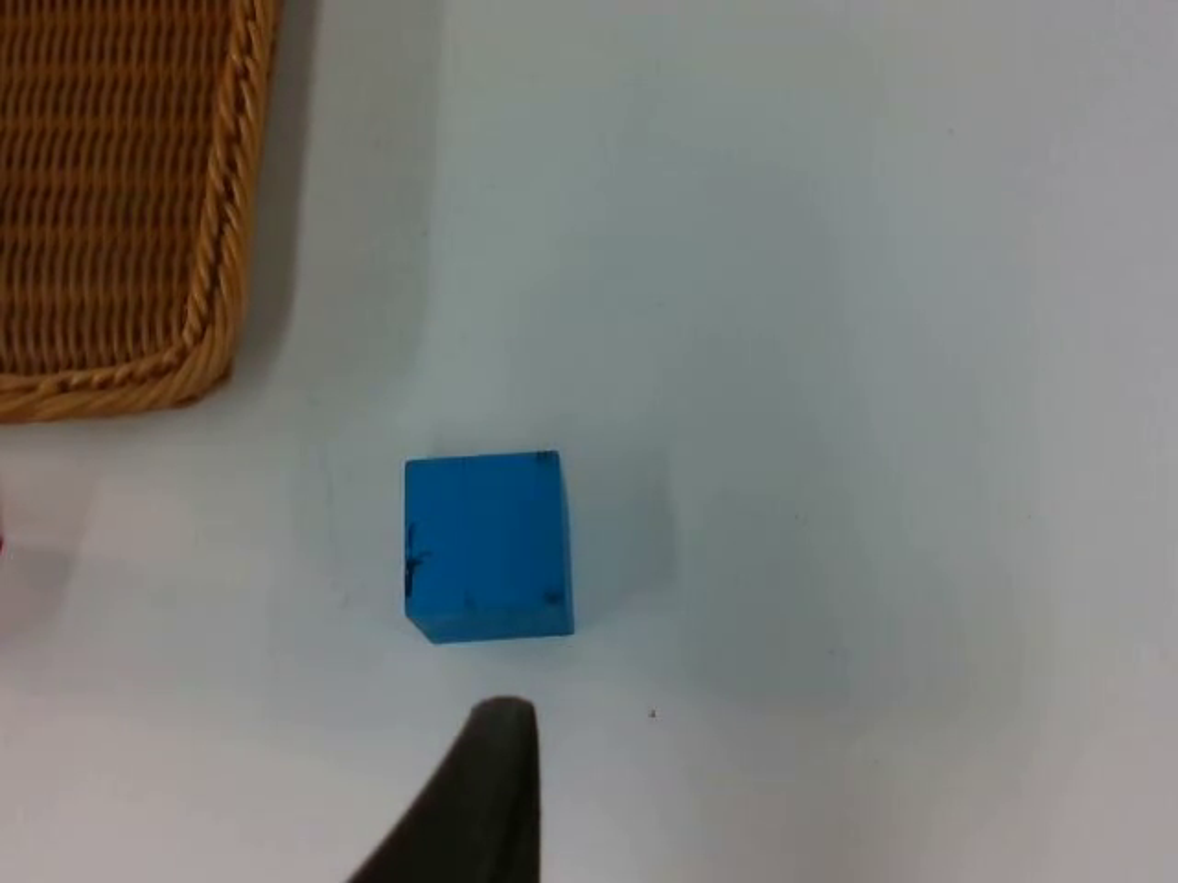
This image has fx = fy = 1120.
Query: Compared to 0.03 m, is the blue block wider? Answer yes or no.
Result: yes
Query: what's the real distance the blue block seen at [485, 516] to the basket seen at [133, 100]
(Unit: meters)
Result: ~0.24 m
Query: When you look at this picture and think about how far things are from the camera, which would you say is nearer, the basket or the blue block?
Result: the blue block
